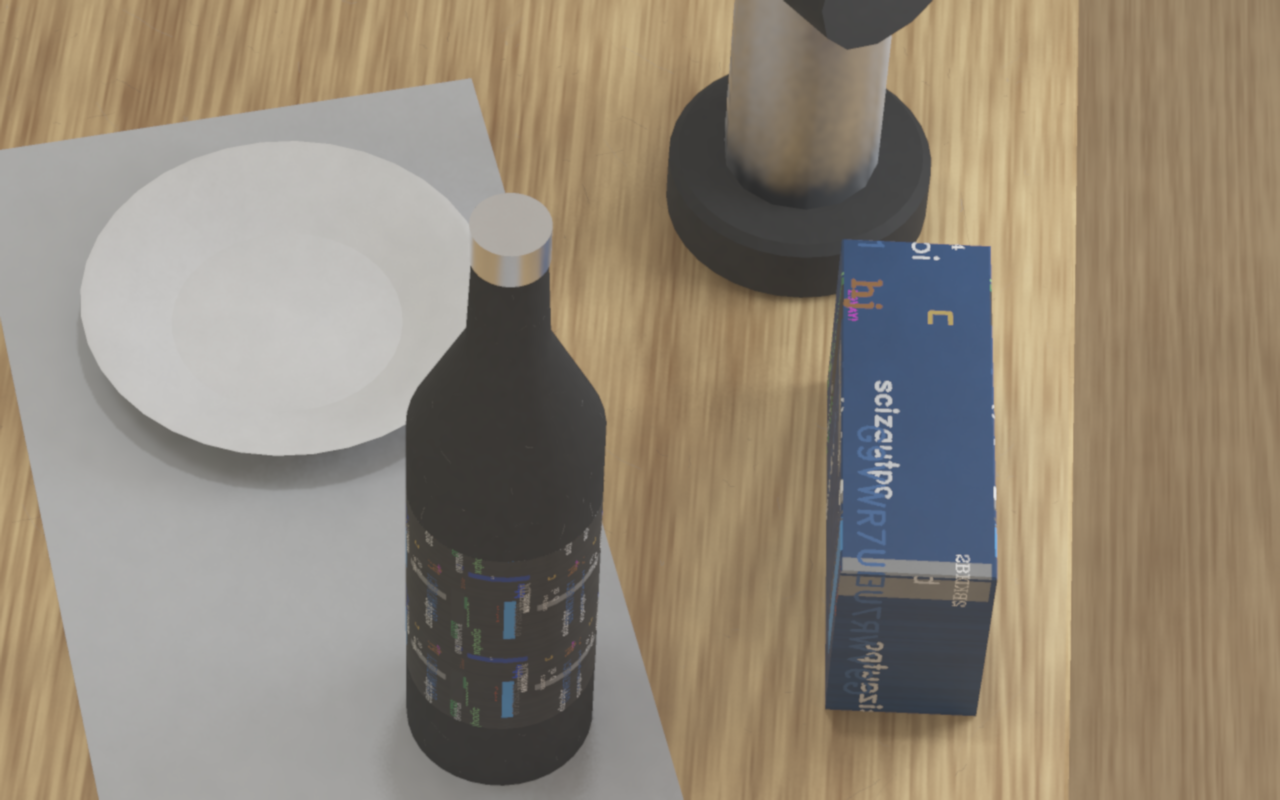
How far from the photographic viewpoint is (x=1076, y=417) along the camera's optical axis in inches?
113.29

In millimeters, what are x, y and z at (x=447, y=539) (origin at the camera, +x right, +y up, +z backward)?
(-73, -53, -1827)

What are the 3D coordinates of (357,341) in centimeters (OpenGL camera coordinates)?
(-12.2, 2.5, -208.1)

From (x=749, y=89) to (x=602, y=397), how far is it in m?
0.146

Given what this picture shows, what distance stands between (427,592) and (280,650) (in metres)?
0.137

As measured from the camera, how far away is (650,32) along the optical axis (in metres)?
2.208

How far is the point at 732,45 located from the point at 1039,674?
302mm

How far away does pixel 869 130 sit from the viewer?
6.815 feet

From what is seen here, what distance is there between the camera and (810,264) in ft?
6.855

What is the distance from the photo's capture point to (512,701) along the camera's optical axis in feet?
6.229

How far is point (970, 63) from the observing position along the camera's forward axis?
2.203 meters

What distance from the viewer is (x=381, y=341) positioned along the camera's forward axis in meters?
2.081

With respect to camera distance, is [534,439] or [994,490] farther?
[994,490]

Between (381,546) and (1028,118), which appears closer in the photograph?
(381,546)

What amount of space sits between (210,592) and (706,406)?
232mm

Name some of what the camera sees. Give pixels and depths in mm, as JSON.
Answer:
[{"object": "box", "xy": [910, 479], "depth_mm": 1930}, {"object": "plate", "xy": [277, 296], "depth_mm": 2095}]

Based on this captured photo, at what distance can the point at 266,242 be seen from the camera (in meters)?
2.114

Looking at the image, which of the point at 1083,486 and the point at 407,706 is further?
the point at 1083,486
